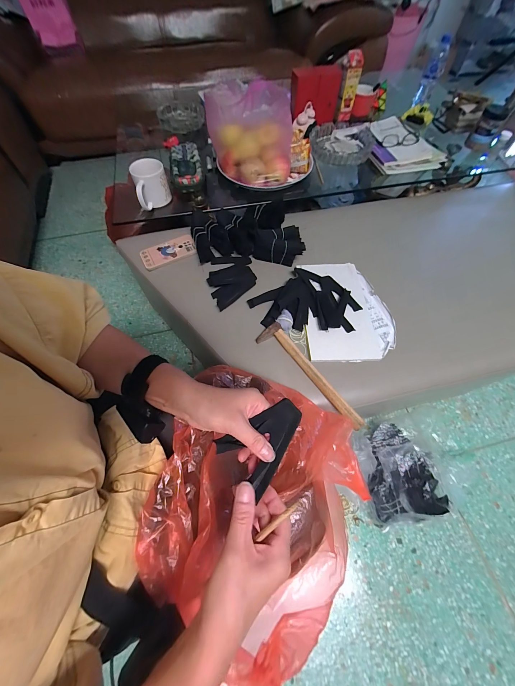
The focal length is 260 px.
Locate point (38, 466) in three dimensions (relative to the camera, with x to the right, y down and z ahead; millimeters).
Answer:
(-176, 99, 205)

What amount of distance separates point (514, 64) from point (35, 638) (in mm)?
3020

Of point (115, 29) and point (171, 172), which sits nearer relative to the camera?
point (171, 172)

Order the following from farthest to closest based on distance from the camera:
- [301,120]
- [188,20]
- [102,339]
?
[188,20]
[301,120]
[102,339]

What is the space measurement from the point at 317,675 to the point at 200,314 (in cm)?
94.0

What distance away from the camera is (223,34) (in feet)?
4.087

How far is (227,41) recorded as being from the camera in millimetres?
1284

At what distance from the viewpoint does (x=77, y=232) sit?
1.299 meters

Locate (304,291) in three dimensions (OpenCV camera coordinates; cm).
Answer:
(12.0, -13.1, 64.7)

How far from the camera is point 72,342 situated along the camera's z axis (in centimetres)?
30.0

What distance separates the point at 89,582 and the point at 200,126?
123.2 cm

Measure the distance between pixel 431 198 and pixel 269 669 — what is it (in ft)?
3.982

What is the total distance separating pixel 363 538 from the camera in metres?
0.738

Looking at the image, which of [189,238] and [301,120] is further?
[301,120]

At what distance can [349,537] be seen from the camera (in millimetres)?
739

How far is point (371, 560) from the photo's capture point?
2.345ft

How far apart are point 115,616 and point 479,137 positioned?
58.80 inches

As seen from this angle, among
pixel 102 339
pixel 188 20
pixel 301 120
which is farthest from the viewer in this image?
pixel 188 20

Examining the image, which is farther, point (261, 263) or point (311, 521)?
point (261, 263)

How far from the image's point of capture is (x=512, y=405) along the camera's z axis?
0.927 m

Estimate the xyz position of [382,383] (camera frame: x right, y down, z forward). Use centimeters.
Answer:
(30.0, 9.8, 61.3)

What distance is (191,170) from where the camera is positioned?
2.552 ft

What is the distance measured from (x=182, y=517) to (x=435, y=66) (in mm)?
1621
